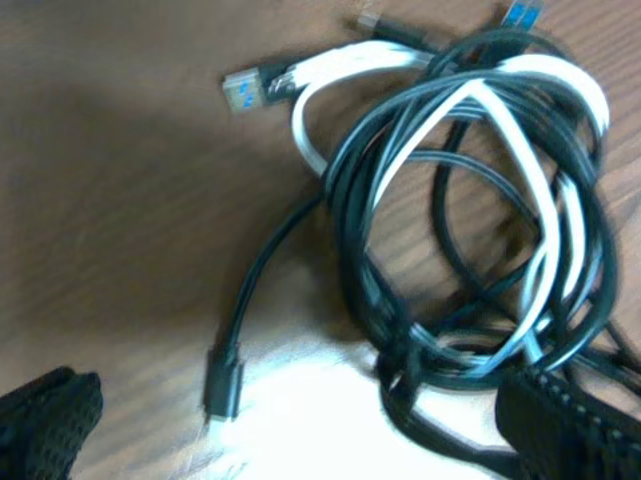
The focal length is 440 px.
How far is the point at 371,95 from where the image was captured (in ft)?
0.571

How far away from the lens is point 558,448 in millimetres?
82

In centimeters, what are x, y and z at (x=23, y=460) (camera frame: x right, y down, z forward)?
(-5.3, 3.9, 7.4)

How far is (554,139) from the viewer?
0.523ft

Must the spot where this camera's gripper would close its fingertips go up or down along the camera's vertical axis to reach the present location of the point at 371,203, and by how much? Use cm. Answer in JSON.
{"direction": "up", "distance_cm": 4.6}

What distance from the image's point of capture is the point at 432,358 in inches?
5.98

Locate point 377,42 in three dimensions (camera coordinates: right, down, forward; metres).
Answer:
(0.022, -0.077, 0.170)

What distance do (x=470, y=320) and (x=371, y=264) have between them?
0.172ft

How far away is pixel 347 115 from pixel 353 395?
10.8 centimetres

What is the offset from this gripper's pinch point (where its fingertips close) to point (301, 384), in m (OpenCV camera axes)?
(-0.002, 0.020, 0.066)

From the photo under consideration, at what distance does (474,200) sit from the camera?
18.0cm

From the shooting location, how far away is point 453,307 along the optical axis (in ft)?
0.575

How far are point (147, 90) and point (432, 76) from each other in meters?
0.102

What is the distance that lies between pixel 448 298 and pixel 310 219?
64mm

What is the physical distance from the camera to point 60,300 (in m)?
0.147

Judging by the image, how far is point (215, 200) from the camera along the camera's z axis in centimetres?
15.9

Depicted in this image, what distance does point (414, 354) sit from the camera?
0.477 feet

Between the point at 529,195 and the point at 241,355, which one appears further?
the point at 529,195

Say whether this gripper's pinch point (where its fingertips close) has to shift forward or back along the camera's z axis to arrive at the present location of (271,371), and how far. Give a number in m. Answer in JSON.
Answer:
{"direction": "forward", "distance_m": 0.065}

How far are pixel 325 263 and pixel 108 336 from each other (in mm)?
82

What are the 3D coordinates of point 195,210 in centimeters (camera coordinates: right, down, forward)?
(-4.6, -1.1, 15.8)

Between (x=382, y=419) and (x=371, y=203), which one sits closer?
(x=371, y=203)

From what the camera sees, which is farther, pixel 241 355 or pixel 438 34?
pixel 438 34

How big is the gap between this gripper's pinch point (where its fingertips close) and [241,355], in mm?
68

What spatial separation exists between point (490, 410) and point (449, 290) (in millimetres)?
51
